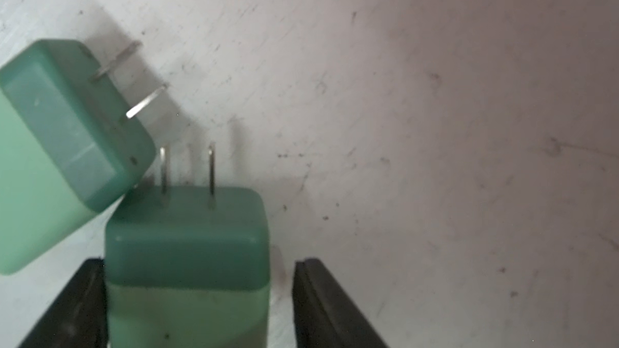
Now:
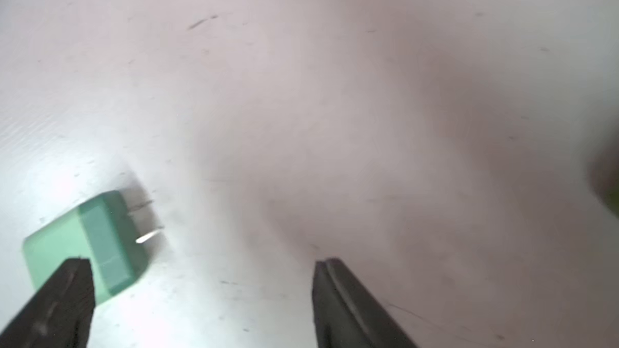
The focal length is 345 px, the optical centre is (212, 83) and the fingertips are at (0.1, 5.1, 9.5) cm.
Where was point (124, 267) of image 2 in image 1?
[107, 160]
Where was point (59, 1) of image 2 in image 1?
out of view
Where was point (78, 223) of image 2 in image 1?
[4, 100]
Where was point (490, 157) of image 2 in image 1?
out of view
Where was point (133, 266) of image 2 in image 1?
[123, 158]
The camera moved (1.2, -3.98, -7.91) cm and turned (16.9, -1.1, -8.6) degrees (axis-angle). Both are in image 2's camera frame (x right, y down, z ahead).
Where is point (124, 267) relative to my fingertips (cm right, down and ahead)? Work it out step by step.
Same point in image 1: (107, 160)
Lens distortion: small
Corrected for the turn = (107, 160) rotated by (-16.9, 1.1, 8.6) degrees = (83, 258)
Parallax in x = 83 − 124 = -41 px
Pixels from centre = 83 − 212 = -129 px
Depth = (focal length × move right − pixels from centre × move ahead) ÷ parallax = (345 × 1.2 − (-129) × (-7.91)) ÷ (-41) = (414 − 1020.39) ÷ (-41) = -606.39 ÷ (-41) = 14.8 cm
Right of the camera ≈ -3.8 cm
Down from the camera ≈ 7.3 cm
From the fingertips = (right, down, depth) − fingertips = (-3.8, 7.3, 14.8) − (0.1, 5.1, 9.5) = (-3.9, 2.2, 5.3) cm
Between the fingers? no
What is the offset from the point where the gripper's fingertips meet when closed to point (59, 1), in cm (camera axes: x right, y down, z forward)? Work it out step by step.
Same point in image 1: out of view, so can't triangulate
Depth ≈ 21.0 cm
Right of the camera ≈ -9.3 cm
Down from the camera ≈ -4.7 cm
From the fingertips = (right, down, depth) − fingertips = (-9.3, -4.7, 21.0) − (0.1, 5.1, 9.5) = (-9.4, -9.8, 11.5) cm
Between the fingers? no
